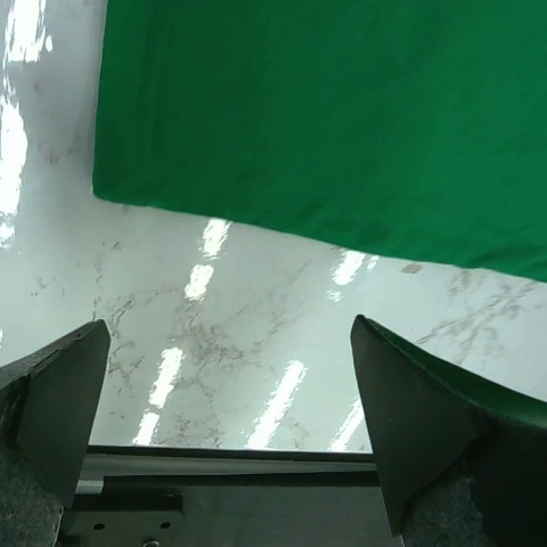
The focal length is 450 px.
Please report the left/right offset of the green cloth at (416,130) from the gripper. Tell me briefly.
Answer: My estimate is 7.9 centimetres to the right.
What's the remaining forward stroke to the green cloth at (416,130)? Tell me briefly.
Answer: Approx. 8.4 centimetres.
